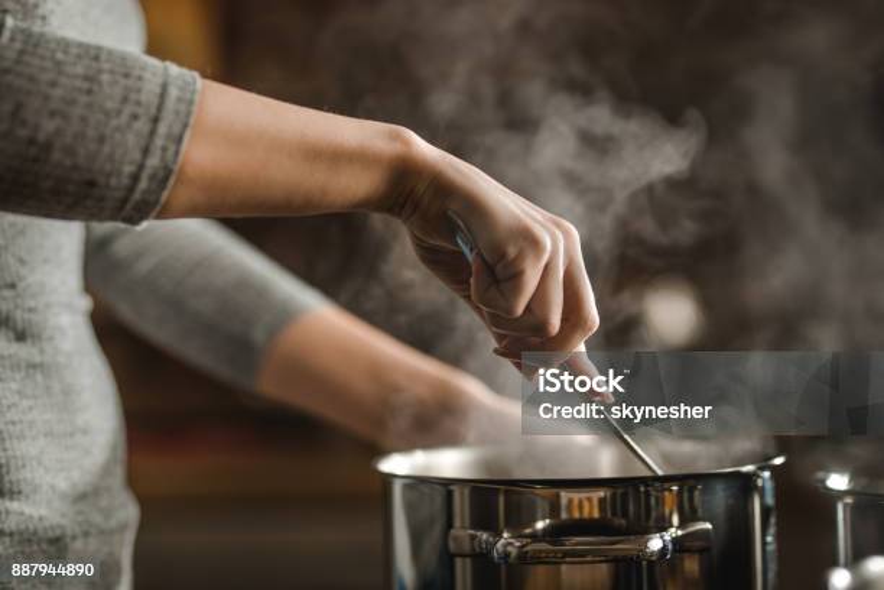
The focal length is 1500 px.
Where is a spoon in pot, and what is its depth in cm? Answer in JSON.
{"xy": [572, 359], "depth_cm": 84.1}
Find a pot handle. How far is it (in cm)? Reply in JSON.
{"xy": [578, 544], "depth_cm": 78.2}
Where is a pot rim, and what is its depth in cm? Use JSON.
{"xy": [412, 454], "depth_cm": 95.7}
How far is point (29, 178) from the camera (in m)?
0.706
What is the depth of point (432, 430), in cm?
116.5
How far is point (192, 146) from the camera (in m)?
0.727
